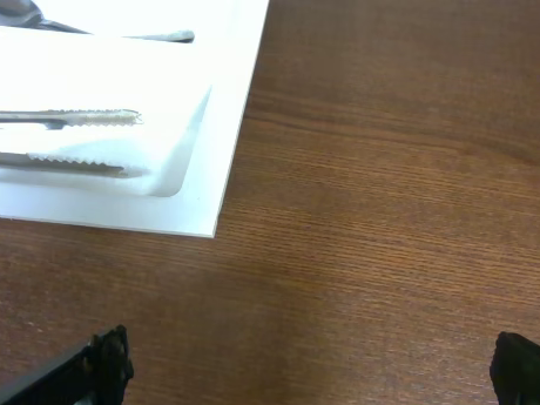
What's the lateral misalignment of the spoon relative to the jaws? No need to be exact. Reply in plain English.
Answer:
My estimate is 21 centimetres left.
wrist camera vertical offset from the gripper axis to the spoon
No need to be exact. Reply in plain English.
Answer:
8 centimetres up in the tool frame.
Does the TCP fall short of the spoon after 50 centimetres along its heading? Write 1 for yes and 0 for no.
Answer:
0
